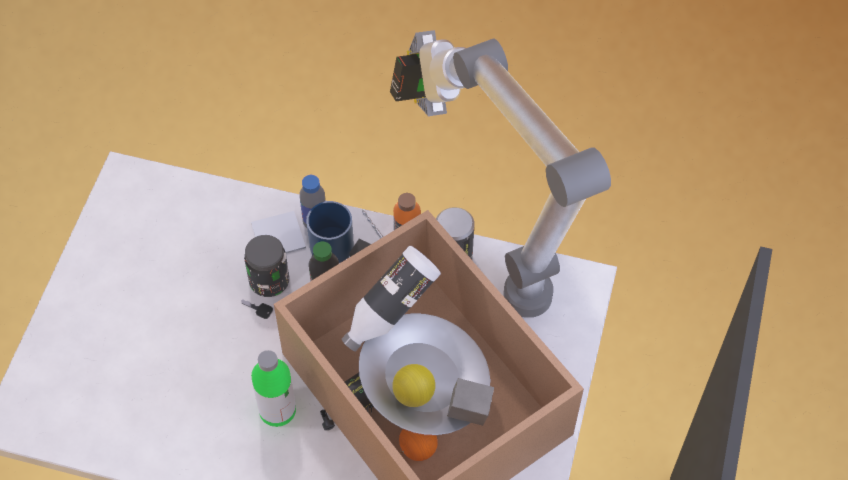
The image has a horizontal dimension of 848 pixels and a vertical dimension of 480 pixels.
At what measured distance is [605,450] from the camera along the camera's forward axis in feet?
10.43

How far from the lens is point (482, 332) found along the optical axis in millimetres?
2371

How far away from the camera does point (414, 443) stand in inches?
87.48

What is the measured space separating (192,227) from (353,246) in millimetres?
288

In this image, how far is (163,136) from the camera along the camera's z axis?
11.908 feet

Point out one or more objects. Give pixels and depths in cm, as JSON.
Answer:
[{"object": "mug", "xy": [331, 228], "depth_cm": 249.8}]

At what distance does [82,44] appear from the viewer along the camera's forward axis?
378.8cm

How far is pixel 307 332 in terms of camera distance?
2343mm

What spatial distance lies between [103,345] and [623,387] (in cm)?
133.9

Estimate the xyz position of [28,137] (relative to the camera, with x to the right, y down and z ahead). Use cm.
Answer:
(-101.0, -26.2, 362.6)

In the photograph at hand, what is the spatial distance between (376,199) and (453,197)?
0.628 feet

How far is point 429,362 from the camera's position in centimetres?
226.3

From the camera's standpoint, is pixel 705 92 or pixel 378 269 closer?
pixel 378 269

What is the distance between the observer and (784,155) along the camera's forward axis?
11.828 ft

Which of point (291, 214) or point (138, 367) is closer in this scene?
point (138, 367)

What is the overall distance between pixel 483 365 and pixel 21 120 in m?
1.86

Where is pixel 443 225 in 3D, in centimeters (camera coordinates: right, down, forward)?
(3.2, -2.4, 236.2)

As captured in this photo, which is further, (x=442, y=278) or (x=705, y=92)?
(x=705, y=92)
